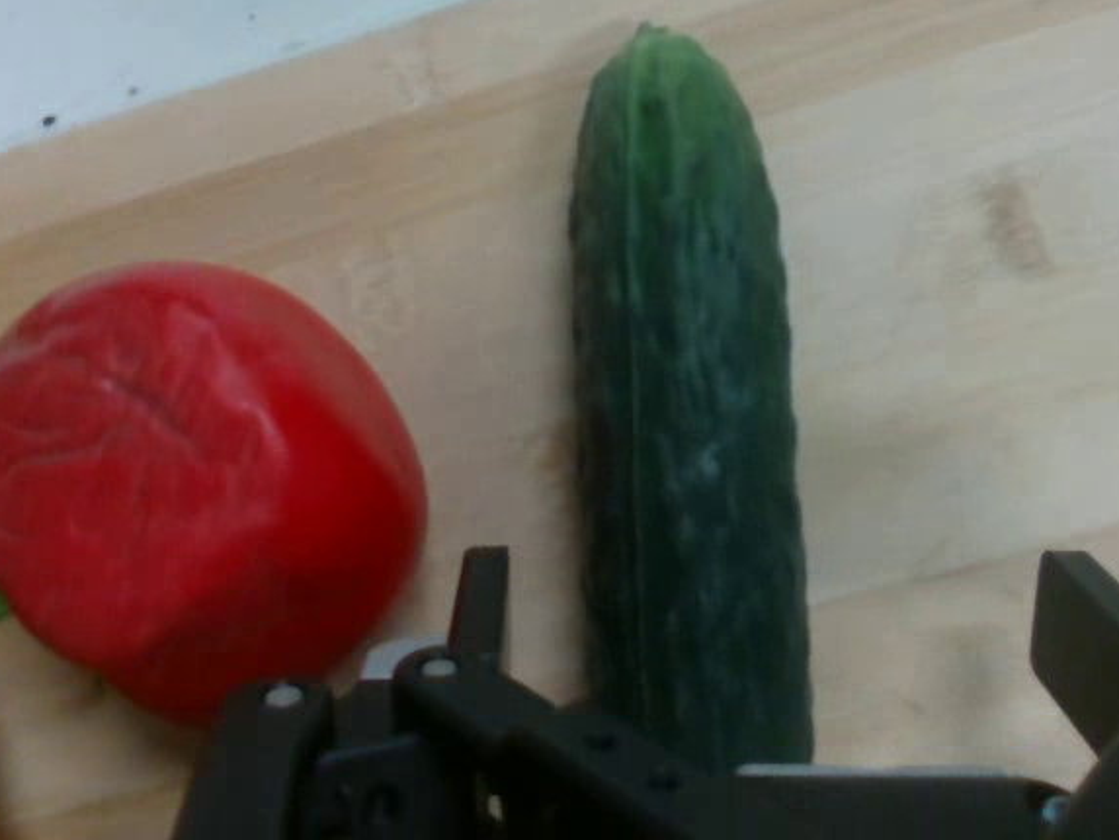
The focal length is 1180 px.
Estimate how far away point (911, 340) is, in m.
0.233
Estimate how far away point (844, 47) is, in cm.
24.2
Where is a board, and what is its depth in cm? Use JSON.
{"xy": [961, 294], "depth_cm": 23.3}
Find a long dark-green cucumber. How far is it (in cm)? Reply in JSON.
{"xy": [694, 467], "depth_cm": 19.3}
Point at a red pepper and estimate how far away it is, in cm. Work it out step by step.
Position in the image: (178, 481)
Opposite edges: (34, 308), (340, 660)
Apparent span = √((340 - 34)² + (660 - 308)²) = 466 px
Actual span ≈ 7.7 cm
Depth = focal length · actual span / apparent span = 1180 · 7.7 / 466 = 19.5 cm
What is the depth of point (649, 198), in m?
0.205
